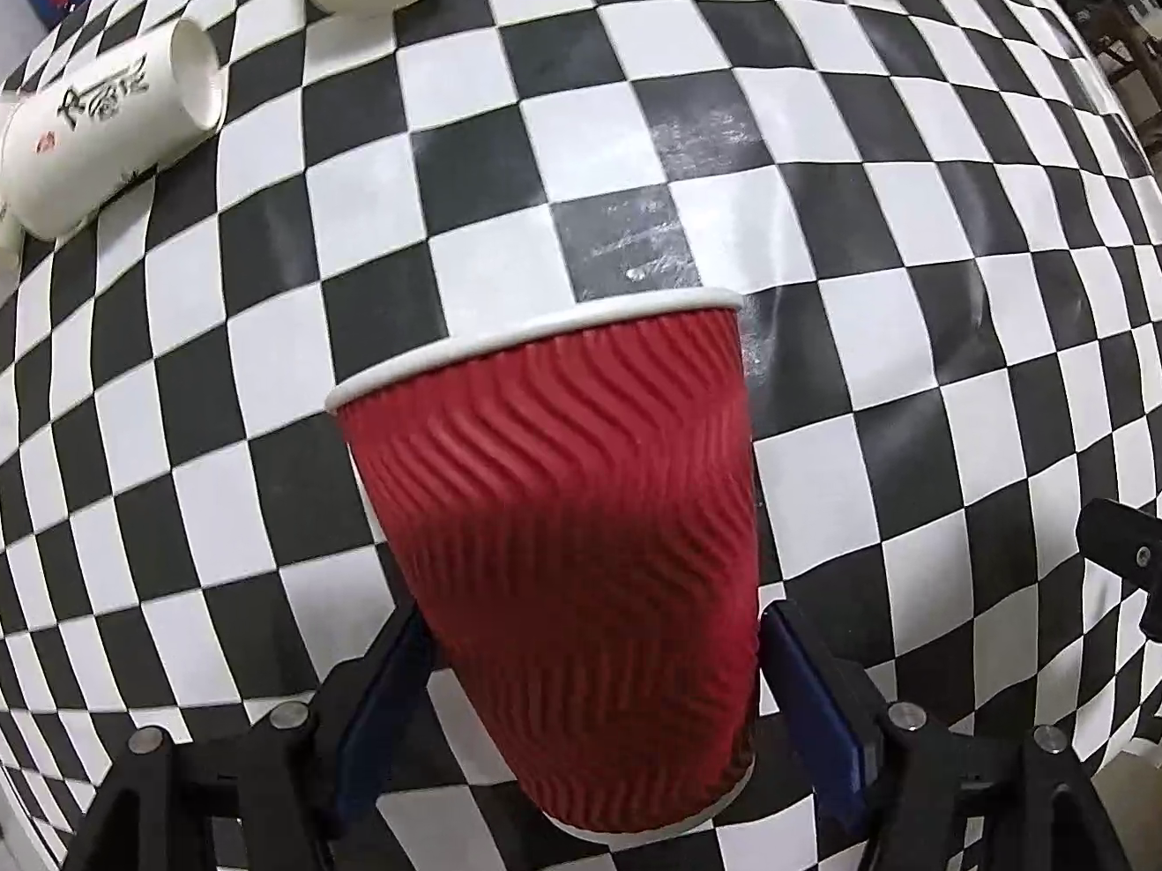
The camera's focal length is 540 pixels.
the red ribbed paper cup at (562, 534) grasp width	6 cm
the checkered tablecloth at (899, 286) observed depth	13 cm
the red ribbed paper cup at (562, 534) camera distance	7 cm
